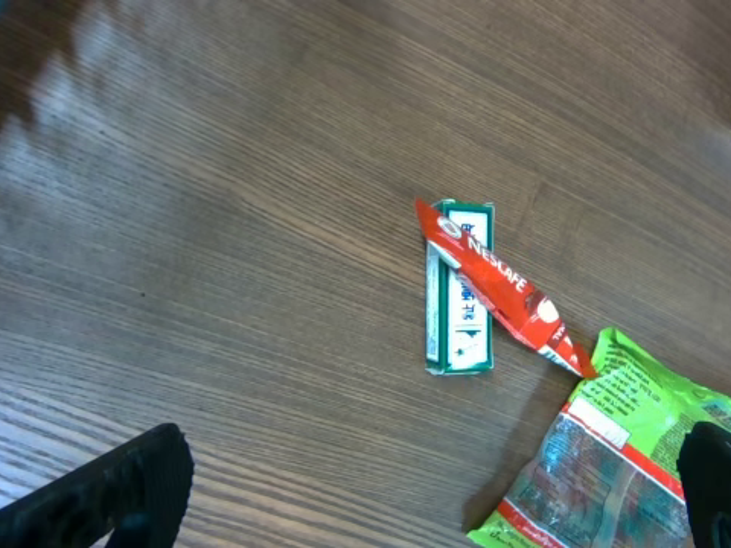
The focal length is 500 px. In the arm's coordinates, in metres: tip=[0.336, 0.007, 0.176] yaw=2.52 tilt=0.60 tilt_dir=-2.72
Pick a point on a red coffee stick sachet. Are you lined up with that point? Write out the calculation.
Red coffee stick sachet: pixel (517, 303)
Going straight down, the gripper lands at: (325, 353)
Offset right in the image ≈ 0.104 m
Offset up in the image ≈ 0.029 m
Image right, in the arm's axes = (cos(yaw), sin(yaw)) = (cos(2.52), sin(2.52)) = (-0.813, 0.582)
Image up, in the arm's axes = (-sin(yaw), cos(yaw)) = (-0.582, -0.813)
Move = offset right × image right + offset up × image up = 0.104 × (-0.813, 0.582) + 0.029 × (-0.582, -0.813) = (-0.101, 0.037) m
New position = tip + move = (0.336, 0.007) + (-0.101, 0.037) = (0.235, 0.044) m
Distance to move = √((-0.101)² + 0.037²) = 0.108 m
Lined up (within 0.02 m)? 0.108 ≥ 0.02, so no
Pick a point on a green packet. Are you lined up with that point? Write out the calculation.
Green packet: pixel (594, 497)
Going straight down, the gripper lands at: (325, 353)
Offset right in the image ≈ 0.169 m
Offset up in the image ≈ -0.095 m
Image right, in the arm's axes = (cos(yaw), sin(yaw)) = (cos(2.52), sin(2.52)) = (-0.813, 0.582)
Image up, in the arm's axes = (-sin(yaw), cos(yaw)) = (-0.582, -0.813)
Move = offset right × image right + offset up × image up = 0.169 × (-0.813, 0.582) + (-0.095) × (-0.582, -0.813) = (-0.082, 0.176) m
New position = tip + move = (0.336, 0.007) + (-0.082, 0.176) = (0.254, 0.183) m
Distance to move = √((-0.082)² + 0.176²) = 0.194 m
Lined up (within 0.02 m)? 0.194 ≥ 0.02, so no
